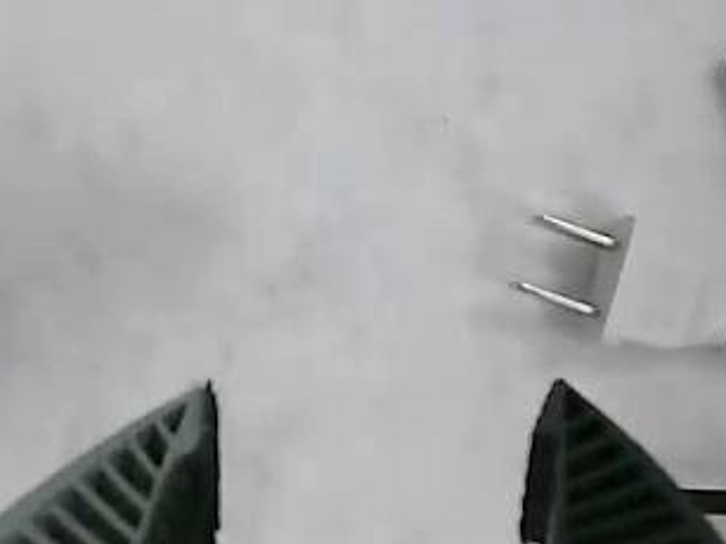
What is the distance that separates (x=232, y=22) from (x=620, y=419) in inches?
4.19

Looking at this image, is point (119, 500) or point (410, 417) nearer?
point (119, 500)

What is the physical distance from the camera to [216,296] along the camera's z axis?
0.205m

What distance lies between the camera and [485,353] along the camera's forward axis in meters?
0.206

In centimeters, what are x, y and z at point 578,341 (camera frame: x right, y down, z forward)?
(4.0, 1.3, 20.6)

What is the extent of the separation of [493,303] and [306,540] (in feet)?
0.187

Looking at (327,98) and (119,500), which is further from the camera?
(327,98)

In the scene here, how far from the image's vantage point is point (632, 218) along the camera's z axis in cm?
19.7

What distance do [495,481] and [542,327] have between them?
0.099 feet

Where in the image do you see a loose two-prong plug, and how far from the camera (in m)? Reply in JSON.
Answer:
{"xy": [668, 299], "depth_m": 0.197}

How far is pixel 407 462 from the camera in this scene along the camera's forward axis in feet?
0.671

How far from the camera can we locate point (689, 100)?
0.209m

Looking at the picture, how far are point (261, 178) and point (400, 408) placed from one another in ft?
0.169

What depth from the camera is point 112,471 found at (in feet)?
0.353

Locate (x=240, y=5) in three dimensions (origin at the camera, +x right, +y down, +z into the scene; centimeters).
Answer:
(-2.4, -5.3, 20.8)

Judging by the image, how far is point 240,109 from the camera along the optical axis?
0.207 m

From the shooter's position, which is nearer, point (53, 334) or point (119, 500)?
point (119, 500)

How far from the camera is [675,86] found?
20.9cm
